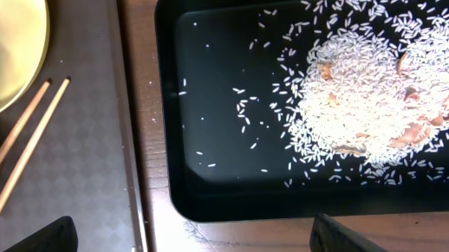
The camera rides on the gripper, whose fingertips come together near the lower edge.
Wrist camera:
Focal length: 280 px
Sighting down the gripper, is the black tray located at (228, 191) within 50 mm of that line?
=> No
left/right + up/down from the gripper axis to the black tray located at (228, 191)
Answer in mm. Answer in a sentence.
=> In the gripper's frame, pointing the fingers straight at the black tray located at (228, 191) calls for a shift of 37 mm to the right and 84 mm down.
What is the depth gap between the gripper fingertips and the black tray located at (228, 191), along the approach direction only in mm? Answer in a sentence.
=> The approach depth from the fingertips to the black tray located at (228, 191) is about 146 mm.
